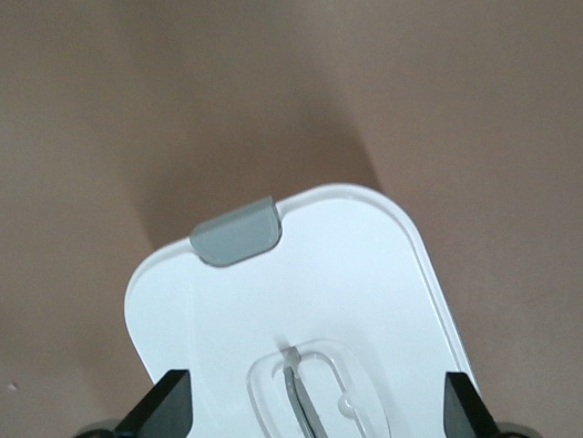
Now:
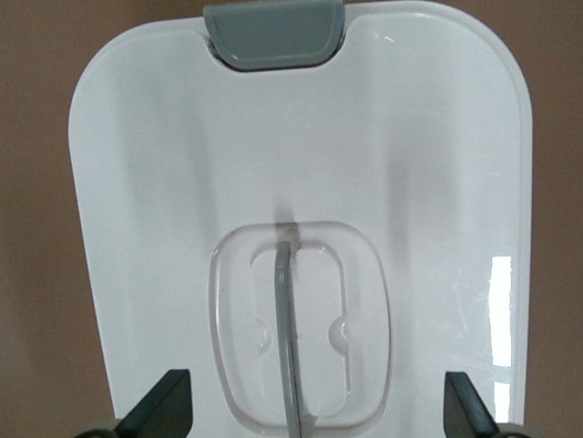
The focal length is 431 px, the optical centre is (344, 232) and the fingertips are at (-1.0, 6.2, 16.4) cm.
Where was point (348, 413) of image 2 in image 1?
out of view
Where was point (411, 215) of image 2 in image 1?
[364, 320]
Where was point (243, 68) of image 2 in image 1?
[225, 264]
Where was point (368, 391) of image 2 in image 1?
[379, 437]
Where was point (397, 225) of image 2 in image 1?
[357, 329]
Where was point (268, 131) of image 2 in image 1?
[255, 297]
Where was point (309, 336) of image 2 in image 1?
[326, 413]
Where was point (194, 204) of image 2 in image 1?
[223, 355]
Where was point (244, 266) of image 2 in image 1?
[269, 381]
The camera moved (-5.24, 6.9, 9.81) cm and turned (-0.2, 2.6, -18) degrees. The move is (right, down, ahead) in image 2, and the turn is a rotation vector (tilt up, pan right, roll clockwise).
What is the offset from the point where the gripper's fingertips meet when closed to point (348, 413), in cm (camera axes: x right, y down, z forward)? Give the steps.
Match in image 1: out of view, so can't triangulate
Depth by eye ≈ 24.1 cm
Right of the camera = (x - centre x) * depth / focal length = (348 - 344) * 24.1 / 431 = 0.2 cm
Down from the camera = (y - centre y) * depth / focal length = (413 - 232) * 24.1 / 431 = 10.1 cm
From the fingertips = (right, down, depth) - fingertips = (0.2, 10.1, 24.1) - (-1.0, 6.2, 16.4) = (1.2, 3.9, 7.7) cm
Between the fingers? no
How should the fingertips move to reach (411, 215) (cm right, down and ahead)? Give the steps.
Match in image 1: (364, 320)
Lens distortion: small
Without the rotation = (364, 320) rotated by (0.2, -2.6, 18) degrees = (317, 317)
Disparity in y = 317 - 215 = 102 px
Pixels from centre = 317 - 232 = 85 px
Depth = (focal length * move down - pixels from centre * move ahead) / disparity = (431 * 6.9 - 85 * 9.81) / 102 = (2973.9 - 833.85) / 102 = 2140.05 / 102 = 21.0 cm
Right of the camera = (x - centre x) * depth / focal length = (411 - 344) * 21.0 / 431 = 3.3 cm
Down from the camera = (y - centre y) * depth / focal length = (215 - 232) * 21.0 / 431 = -0.8 cm
From the fingertips = (right, down, depth) - fingertips = (3.3, -0.8, 21.0) - (-1.0, 6.2, 16.4) = (4.3, -7.0, 4.6) cm
Between the fingers? no
